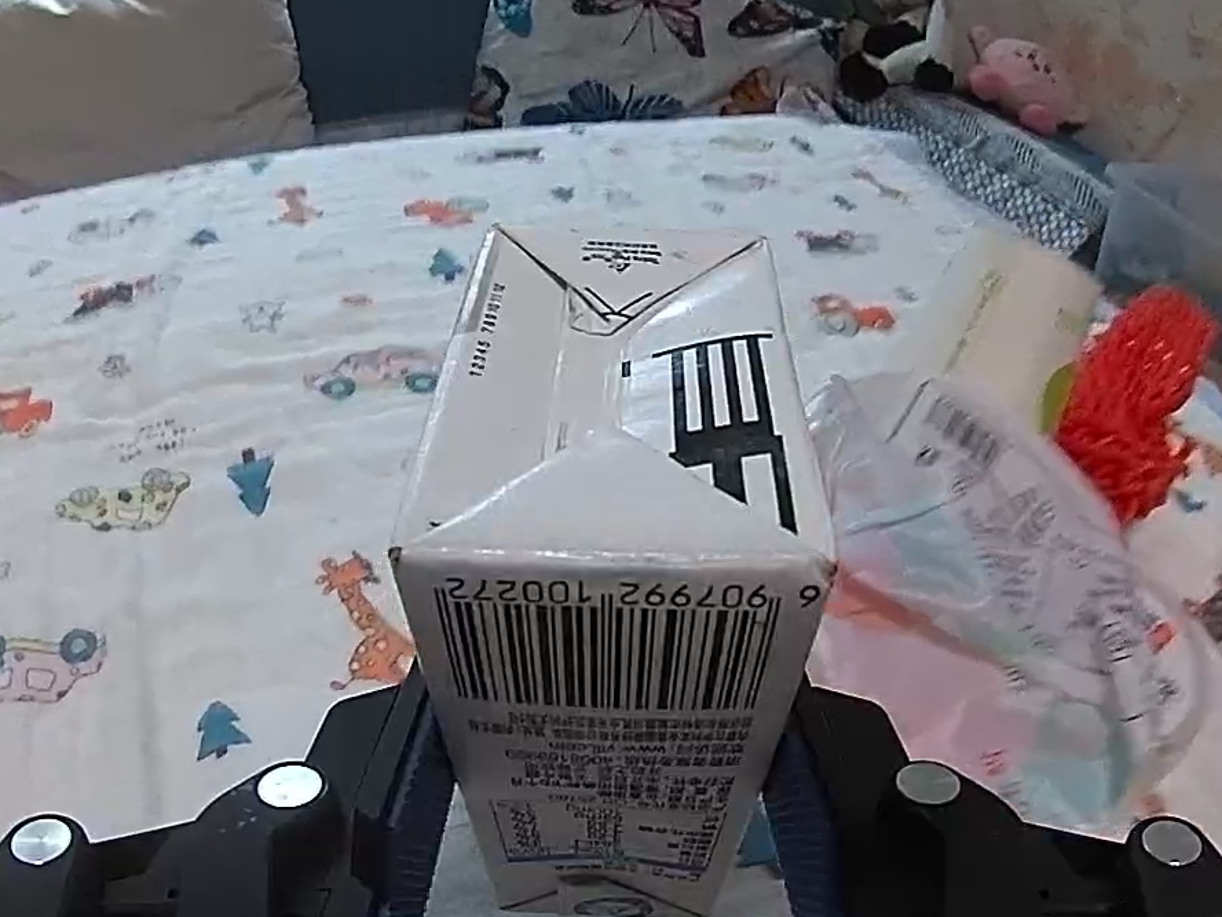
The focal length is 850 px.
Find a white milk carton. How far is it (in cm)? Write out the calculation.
Position in the image: (613, 537)
Edge pixels: (393, 568), (830, 576)
Size in the image = sqrt((830 - 393)^2 + (576 - 568)^2) = 437 px
Actual size ≈ 4.2 cm
Depth = focal length * actual size / size in the image = 850 * 4.2 / 437 = 8.2 cm
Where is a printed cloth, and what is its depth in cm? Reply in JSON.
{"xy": [215, 344], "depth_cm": 32.3}
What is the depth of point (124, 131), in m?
0.885
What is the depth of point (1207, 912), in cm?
5.0
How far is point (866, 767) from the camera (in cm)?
8.5
